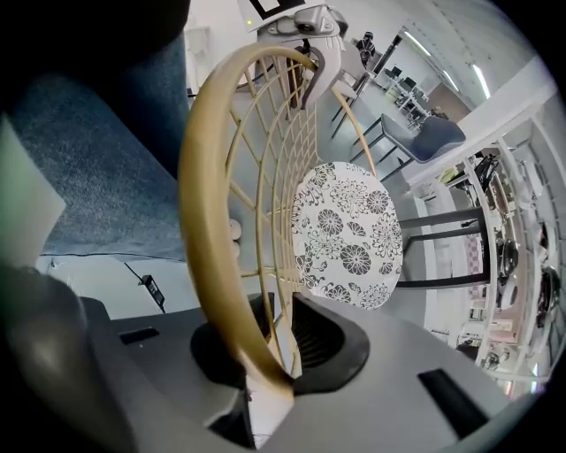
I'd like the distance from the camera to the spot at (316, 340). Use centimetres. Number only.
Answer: 6.8
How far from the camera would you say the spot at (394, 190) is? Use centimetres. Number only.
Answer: 109.8
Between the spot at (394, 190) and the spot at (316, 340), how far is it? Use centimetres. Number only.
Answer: 158.5
